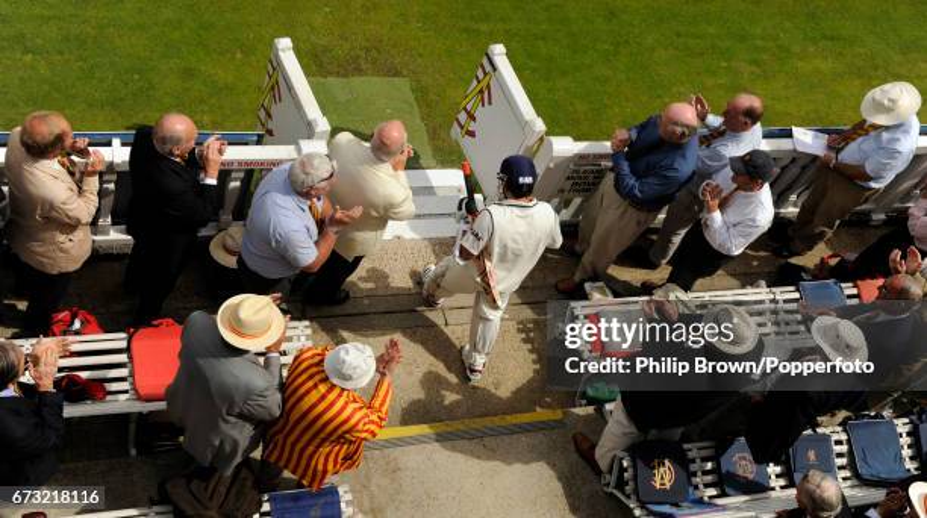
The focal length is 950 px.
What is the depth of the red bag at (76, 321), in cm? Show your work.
Opposite edges: (49, 331), (102, 328)
Actual size ≈ 34.9 cm
Size in the image = sqrt((102 - 49)^2 + (331 - 328)^2) = 53 px
Depth = focal length * actual size / size in the image = 950 * 34.9 / 53 = 625.6 cm
